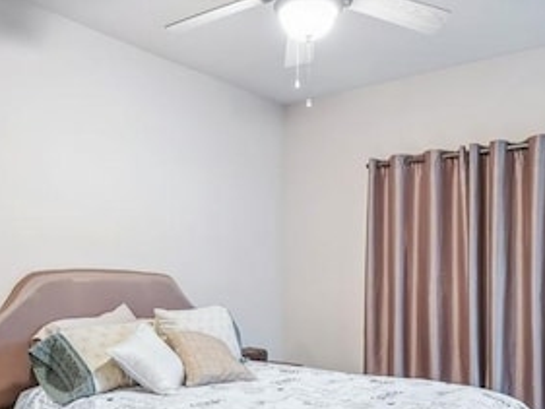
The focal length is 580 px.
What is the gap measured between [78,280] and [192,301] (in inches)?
42.4

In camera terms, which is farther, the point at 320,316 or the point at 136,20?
the point at 320,316

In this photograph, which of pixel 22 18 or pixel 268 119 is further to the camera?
pixel 268 119

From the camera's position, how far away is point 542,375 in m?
3.68

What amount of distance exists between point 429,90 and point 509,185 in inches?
37.6

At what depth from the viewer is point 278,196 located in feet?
17.0

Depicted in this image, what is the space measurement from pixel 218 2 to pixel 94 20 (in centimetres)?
79

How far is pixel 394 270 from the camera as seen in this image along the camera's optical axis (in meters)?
4.33

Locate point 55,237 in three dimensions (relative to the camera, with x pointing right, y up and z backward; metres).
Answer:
(-1.27, -0.20, -3.29)

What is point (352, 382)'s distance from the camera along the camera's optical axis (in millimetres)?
2901

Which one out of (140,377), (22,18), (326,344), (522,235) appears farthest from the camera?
(326,344)

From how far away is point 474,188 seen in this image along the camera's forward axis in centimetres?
409

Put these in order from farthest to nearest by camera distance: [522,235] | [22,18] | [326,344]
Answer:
1. [326,344]
2. [522,235]
3. [22,18]

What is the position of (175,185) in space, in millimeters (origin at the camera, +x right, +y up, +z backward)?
(-703, 122, -4153)

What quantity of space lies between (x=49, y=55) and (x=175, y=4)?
786 millimetres

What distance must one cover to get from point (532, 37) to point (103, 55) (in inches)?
106

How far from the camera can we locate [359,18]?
359cm

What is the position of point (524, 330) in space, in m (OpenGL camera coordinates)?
(1.60, -0.82, -3.74)

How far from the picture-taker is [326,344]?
4.81 m

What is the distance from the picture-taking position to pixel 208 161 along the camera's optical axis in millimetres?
4453

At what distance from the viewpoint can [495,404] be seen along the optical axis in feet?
8.19

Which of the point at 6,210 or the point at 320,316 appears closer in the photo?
the point at 6,210

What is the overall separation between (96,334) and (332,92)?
299 centimetres
